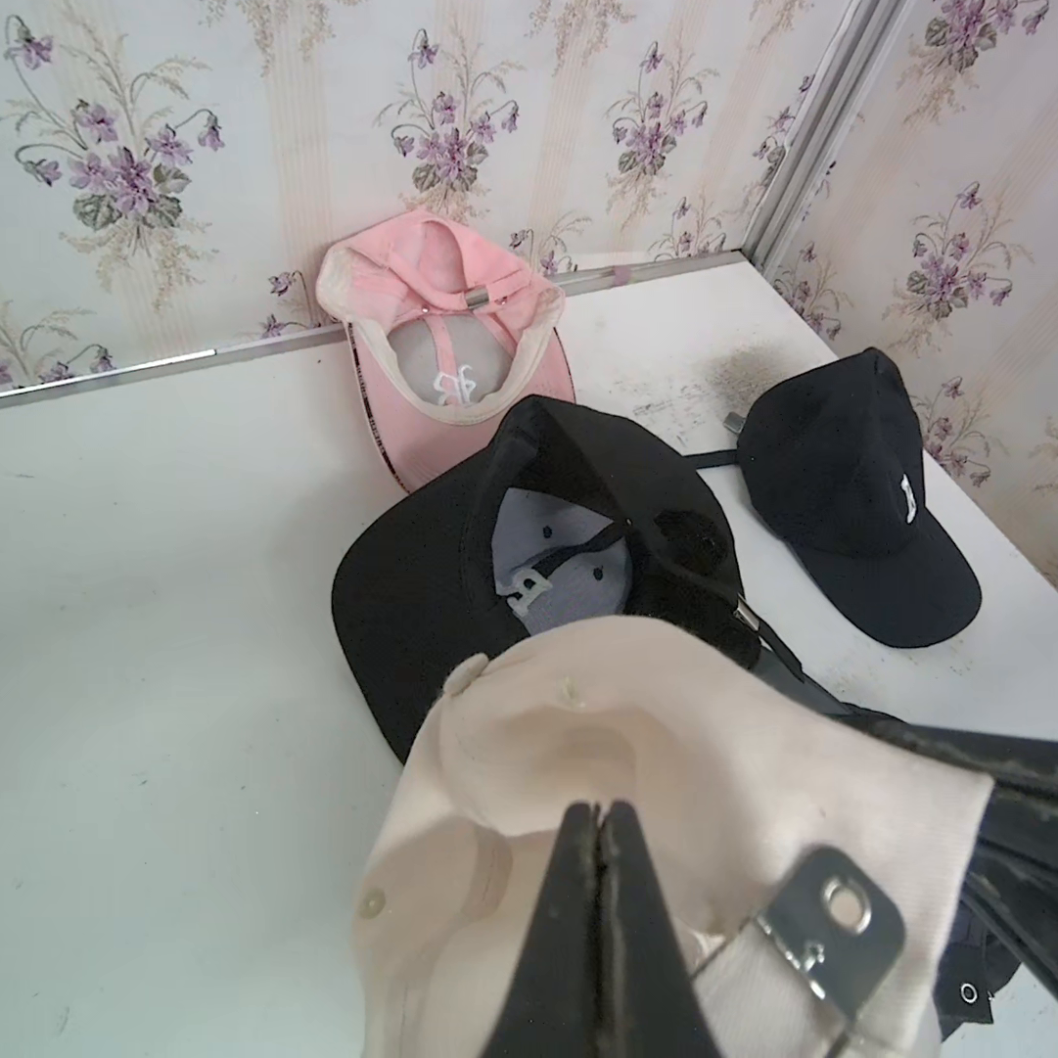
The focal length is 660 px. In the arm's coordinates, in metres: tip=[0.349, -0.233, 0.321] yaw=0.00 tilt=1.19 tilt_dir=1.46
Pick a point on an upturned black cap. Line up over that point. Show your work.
Upturned black cap: pixel (447, 554)
Going straight down, the gripper lands at: (436, 994)
Gap right in the image ~ -0.029 m
Gap up in the image ~ 0.199 m
Image right, in the arm's axes = (cos(yaw), sin(yaw)) = (cos(0.00), sin(0.00)) = (1.000, 0.000)
Image up, in the arm's axes = (-sin(yaw), cos(yaw)) = (0.000, 1.000)
Move = gap right * image right + gap up * image up = -0.029 * (1.000, 0.000) + 0.199 * (0.000, 1.000) = (-0.029, 0.199) m
Target = tip + move = (0.349, -0.233) + (-0.029, 0.199) = (0.320, -0.034) m
Distance to move = sqrt((-0.029)**2 + 0.199**2) = 0.201 m
Lined up before the move (within 0.02 m)? 0.201 >= 0.02, so no
